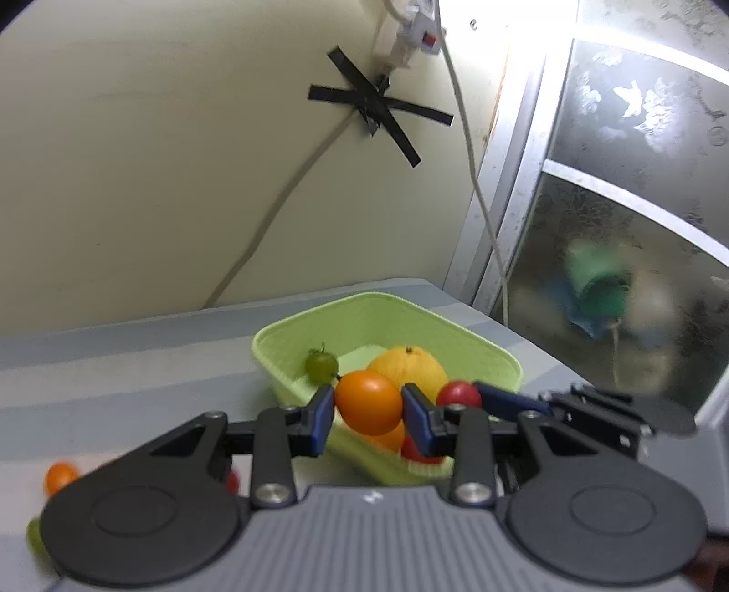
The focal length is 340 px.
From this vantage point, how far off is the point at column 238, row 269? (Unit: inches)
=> 14.5 in
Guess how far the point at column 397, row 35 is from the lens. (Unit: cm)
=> 27.3 cm
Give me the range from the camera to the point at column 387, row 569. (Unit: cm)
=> 4.2 cm
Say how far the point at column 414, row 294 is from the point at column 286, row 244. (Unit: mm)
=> 201 mm
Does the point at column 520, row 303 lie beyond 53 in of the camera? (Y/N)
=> N
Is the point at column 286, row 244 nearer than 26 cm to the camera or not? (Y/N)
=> N
